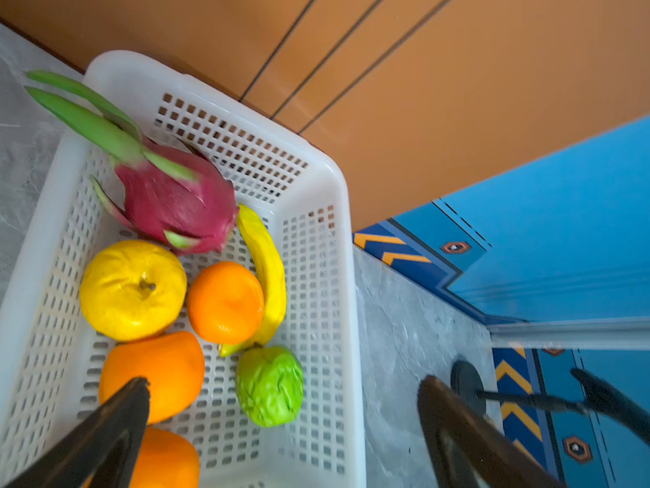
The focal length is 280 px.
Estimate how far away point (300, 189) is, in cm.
35.7
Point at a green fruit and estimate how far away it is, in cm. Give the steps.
Pixel: (270, 370)
Opposite edges: (236, 386), (303, 386)
Span in pixels = 303 - 236 = 67 px
Actual span ≈ 6.3 cm
Depth = focal length × actual span / span in pixels = 280 × 6.3 / 67 = 26.3 cm
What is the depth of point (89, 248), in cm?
23.1
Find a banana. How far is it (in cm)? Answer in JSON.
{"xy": [262, 249], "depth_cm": 32.5}
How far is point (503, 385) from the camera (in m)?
0.73
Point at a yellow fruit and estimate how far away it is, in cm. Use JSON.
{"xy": [134, 276], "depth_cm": 20.9}
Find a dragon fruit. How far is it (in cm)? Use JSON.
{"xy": [182, 208], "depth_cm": 22.9}
